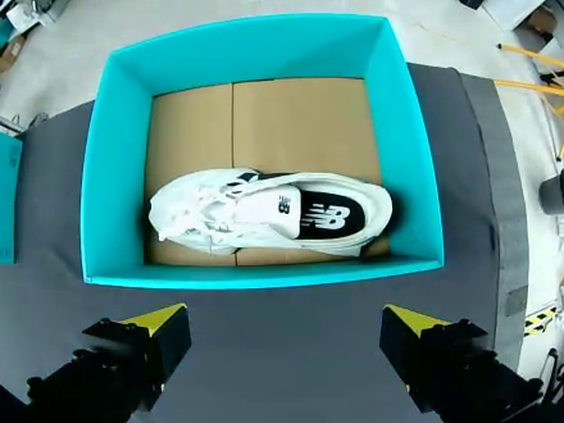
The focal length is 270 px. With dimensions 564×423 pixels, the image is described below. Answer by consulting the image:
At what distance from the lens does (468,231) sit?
13.85 inches

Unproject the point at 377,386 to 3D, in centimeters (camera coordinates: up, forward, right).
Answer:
(-26.7, 32.9, 14.4)

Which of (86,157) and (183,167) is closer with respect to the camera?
(86,157)

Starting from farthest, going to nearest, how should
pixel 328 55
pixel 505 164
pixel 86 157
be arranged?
pixel 505 164 > pixel 328 55 > pixel 86 157

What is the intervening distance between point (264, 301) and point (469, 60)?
6.107ft

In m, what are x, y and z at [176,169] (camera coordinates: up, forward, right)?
(0.062, 0.378, -0.158)

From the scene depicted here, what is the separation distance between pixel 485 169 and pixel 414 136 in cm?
24.1

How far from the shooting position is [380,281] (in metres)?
0.350

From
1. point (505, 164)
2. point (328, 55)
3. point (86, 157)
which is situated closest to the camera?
point (86, 157)

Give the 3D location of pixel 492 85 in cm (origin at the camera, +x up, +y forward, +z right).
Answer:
(26.3, 38.4, 43.5)

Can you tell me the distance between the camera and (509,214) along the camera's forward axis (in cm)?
35.1

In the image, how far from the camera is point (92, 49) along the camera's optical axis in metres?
1.367

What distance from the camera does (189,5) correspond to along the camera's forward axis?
4.428 ft

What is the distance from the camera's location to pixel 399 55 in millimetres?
247

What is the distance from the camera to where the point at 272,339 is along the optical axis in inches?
13.66

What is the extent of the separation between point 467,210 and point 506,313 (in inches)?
8.41

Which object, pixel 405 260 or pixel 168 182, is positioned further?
pixel 168 182

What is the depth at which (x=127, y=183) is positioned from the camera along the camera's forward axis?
330 mm

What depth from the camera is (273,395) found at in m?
0.335

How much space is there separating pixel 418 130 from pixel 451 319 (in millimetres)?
299

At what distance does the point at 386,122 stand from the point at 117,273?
0.380 m

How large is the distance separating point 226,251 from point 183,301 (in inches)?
4.18

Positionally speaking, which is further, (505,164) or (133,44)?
(505,164)
